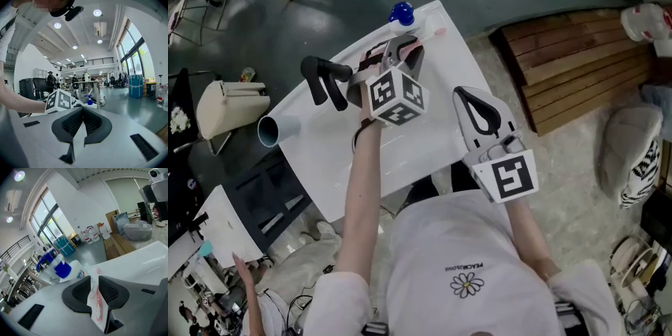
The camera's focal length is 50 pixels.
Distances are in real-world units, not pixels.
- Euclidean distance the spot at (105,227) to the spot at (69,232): 7.2 feet
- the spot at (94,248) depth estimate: 4.9 feet
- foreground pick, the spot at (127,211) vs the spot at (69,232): The spot at (127,211)
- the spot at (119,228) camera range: 4.7 feet
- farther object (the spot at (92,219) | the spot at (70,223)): The spot at (70,223)
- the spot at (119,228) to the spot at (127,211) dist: 3.5 feet
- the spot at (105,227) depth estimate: 4.9 feet
